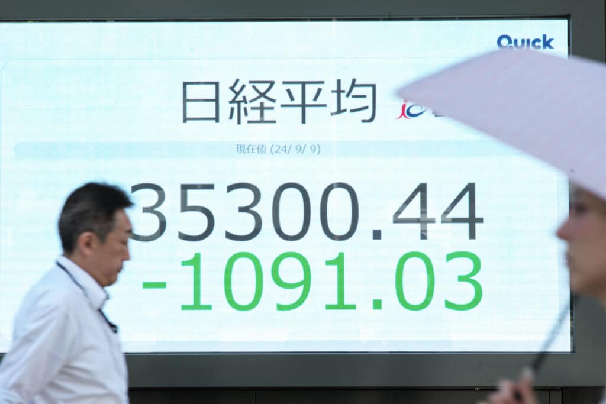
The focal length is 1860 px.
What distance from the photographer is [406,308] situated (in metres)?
8.73

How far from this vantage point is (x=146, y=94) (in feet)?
29.0

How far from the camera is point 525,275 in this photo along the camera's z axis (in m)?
8.76

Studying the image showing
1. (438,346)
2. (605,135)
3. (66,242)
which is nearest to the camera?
(605,135)

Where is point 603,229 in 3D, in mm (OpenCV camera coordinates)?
(574, 52, 3545)

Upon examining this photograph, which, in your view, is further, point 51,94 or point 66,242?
point 51,94

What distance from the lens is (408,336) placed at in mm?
8711

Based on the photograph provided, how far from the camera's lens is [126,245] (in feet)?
21.0

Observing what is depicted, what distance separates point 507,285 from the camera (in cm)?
877

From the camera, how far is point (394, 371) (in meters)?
8.67

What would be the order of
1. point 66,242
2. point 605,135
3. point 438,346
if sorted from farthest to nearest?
point 438,346 > point 66,242 > point 605,135

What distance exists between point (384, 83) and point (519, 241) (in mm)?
986

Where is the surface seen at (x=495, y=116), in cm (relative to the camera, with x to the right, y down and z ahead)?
(37, -16, 355)

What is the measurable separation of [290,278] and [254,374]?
0.49 metres

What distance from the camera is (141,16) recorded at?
8.80 m

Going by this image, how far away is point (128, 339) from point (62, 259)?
2.72m

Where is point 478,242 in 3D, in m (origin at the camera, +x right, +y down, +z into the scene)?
(0.83, 0.19, 8.77)

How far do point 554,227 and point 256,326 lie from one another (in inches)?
58.3

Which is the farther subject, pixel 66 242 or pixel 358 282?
pixel 358 282

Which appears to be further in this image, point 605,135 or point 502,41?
point 502,41

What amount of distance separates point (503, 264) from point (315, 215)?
919 millimetres

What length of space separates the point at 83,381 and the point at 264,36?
137 inches

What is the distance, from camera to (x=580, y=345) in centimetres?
870
